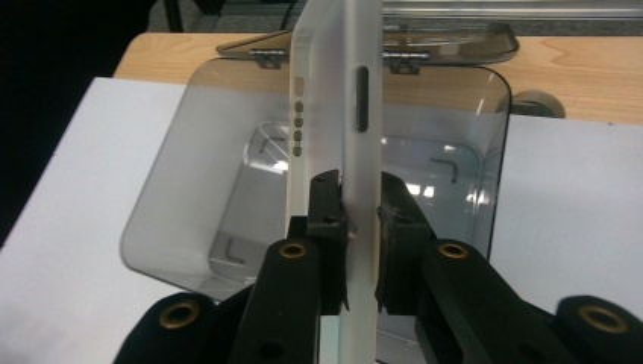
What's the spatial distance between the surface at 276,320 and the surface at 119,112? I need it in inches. Roughly 18.5 in in a straight line.
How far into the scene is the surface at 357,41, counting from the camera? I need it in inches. Somewhere near 3.1 in.
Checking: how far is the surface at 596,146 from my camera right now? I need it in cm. That's 24.8 cm.
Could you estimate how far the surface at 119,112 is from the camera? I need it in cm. It's about 43.0 cm away.
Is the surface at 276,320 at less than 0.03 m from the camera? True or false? False
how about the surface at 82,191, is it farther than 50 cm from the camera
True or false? False
